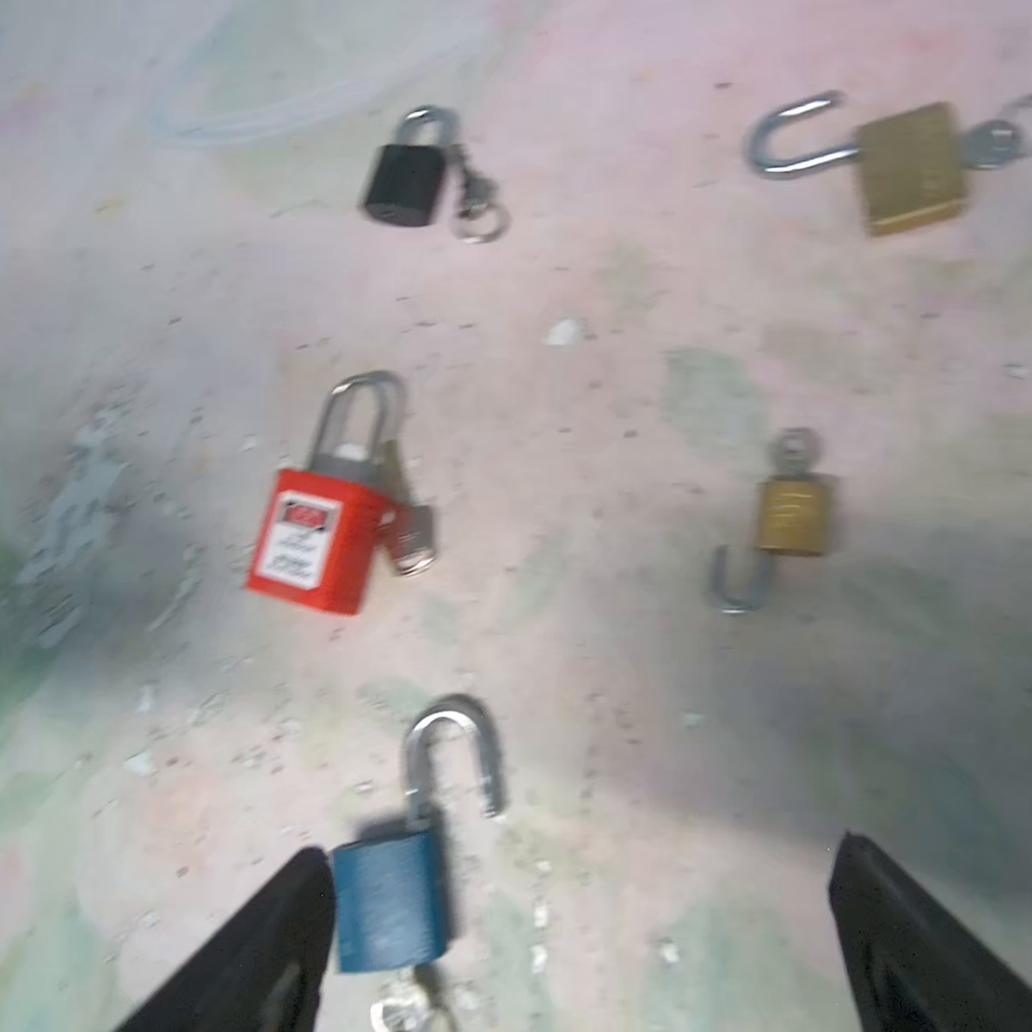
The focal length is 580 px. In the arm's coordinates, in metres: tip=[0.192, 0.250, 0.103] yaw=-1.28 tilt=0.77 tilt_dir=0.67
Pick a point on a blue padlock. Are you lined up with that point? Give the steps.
Blue padlock: pixel (386, 869)
Going straight down, the gripper lands at: (670, 786)
Error right in the picture ≈ -0.090 m
Error up in the picture ≈ -0.024 m
Picture right, in the arm's axes = (cos(yaw), sin(yaw)) = (cos(-1.28), sin(-1.28)) = (0.287, -0.958)
Picture up, in the arm's axes = (-sin(yaw), cos(yaw)) = (0.958, 0.287)
Move = error right × picture right + error up × picture up = -0.090 × (0.287, -0.958) + (-0.024) × (0.958, 0.287) = (-0.049, 0.079) m
Goal = tip + move = (0.192, 0.250) + (-0.049, 0.079) = (0.143, 0.329) m
Distance to move = √((-0.049)² + 0.079²) = 0.093 m
Lined up (within 0.02 m)? 0.093 ≥ 0.02, so no
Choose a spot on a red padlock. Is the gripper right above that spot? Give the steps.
Red padlock: pixel (329, 506)
Going straight down, the gripper lands at: (670, 786)
Error right in the picture ≈ -0.116 m
Error up in the picture ≈ 0.088 m
Picture right, in the arm's axes = (cos(yaw), sin(yaw)) = (cos(-1.28), sin(-1.28)) = (0.287, -0.958)
Picture up, in the arm's axes = (-sin(yaw), cos(yaw)) = (0.958, 0.287)
Move = error right × picture right + error up × picture up = -0.116 × (0.287, -0.958) + 0.088 × (0.958, 0.287) = (0.051, 0.136) m
Goal = tip + move = (0.192, 0.250) + (0.051, 0.136) = (0.243, 0.386) m
Distance to move = √(0.051² + 0.136²) = 0.145 m
Lined up (within 0.02 m)? 0.145 ≥ 0.02, so no
